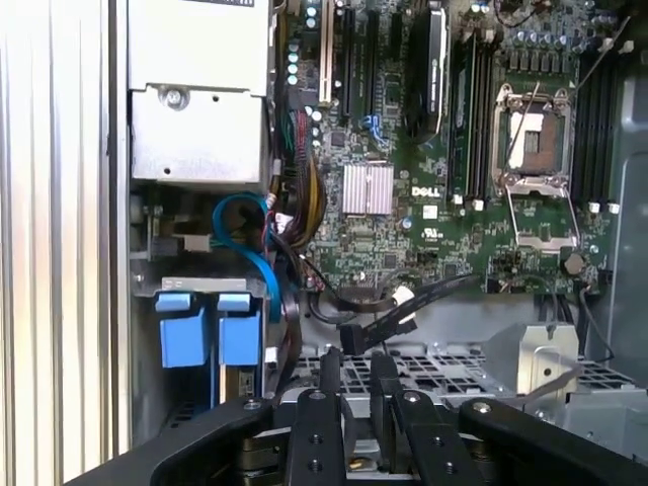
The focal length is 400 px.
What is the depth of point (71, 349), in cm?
18.9
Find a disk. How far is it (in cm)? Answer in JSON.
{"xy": [186, 339], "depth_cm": 21.3}
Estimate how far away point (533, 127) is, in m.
0.36
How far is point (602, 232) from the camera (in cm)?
38.2
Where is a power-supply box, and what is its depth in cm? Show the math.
Pixel: (197, 132)
Endpoints: (132, 95), (269, 95)
Apparent size = 269 - 132 = 137 px
Physical size ≈ 6.6 cm
Distance = focal length × physical size / apparent size = 400 × 6.6 / 137 = 19.3 cm
